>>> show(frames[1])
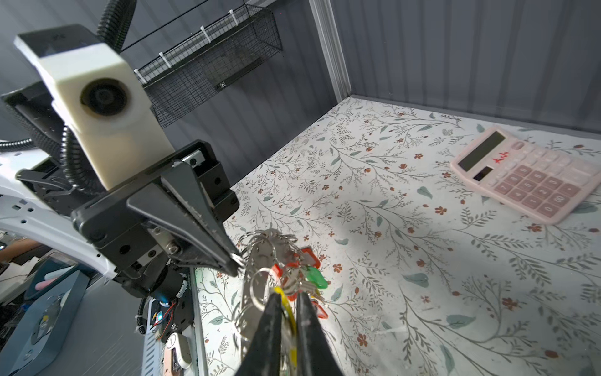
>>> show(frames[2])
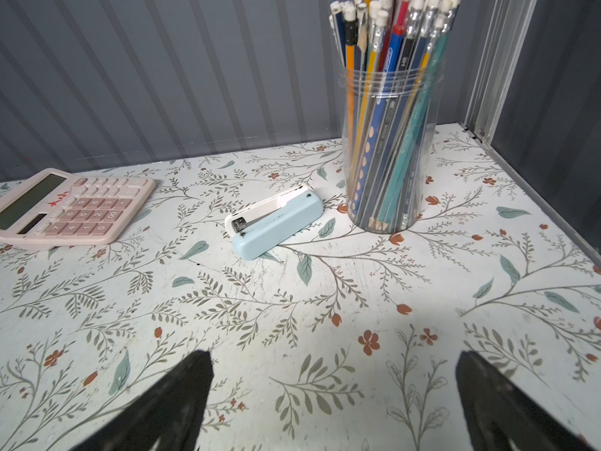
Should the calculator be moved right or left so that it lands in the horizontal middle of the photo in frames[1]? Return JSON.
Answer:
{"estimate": "left"}
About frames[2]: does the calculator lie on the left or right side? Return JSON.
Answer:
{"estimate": "left"}
